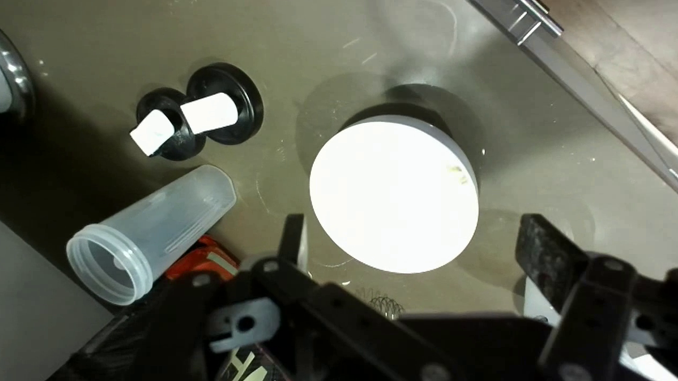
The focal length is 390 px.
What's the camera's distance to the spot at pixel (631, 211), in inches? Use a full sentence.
In this image, the depth of the spot at pixel (631, 211) is roughly 14.3 in.
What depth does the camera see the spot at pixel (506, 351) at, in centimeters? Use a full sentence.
The range from the camera to the spot at pixel (506, 351) is 8.4 cm.
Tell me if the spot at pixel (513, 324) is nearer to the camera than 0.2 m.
yes
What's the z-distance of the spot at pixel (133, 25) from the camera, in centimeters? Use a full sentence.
The z-distance from the camera to the spot at pixel (133, 25) is 47.2 cm.
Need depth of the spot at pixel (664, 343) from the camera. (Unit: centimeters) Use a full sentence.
The camera sees the spot at pixel (664, 343) at a depth of 11.3 cm.
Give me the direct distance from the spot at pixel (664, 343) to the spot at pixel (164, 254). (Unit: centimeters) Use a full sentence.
A string stretched from the spot at pixel (664, 343) to the spot at pixel (164, 254) would measure 42.5 cm.
